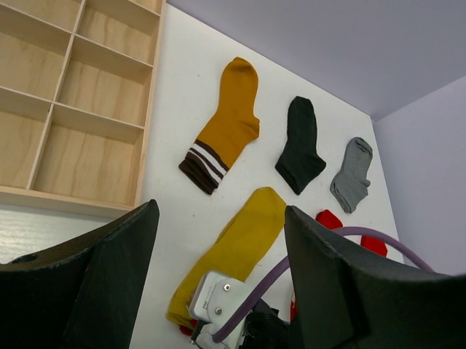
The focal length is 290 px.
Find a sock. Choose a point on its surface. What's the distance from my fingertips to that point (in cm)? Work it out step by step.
Where the fingertips would meet: pixel (220, 210), depth: about 14.9 cm
Sock: pixel (231, 127), depth: about 52.3 cm
Forward = object depth - fingertip depth = 52.3 - 14.9 = 37.4 cm
Right of the fingertips: about 0.6 cm
Down from the fingertips: about -10.7 cm
Total distance = sqrt(forward^2 + right^2 + down^2) = sqrt(37.4^2 + 0.6^2 + (-10.7)^2) = 38.9 cm
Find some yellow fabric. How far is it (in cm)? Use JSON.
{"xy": [251, 232], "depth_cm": 47.2}
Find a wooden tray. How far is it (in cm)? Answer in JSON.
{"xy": [78, 58], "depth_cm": 39.7}
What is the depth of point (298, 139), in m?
0.63
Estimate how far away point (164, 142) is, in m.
0.45
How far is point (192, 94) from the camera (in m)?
0.51
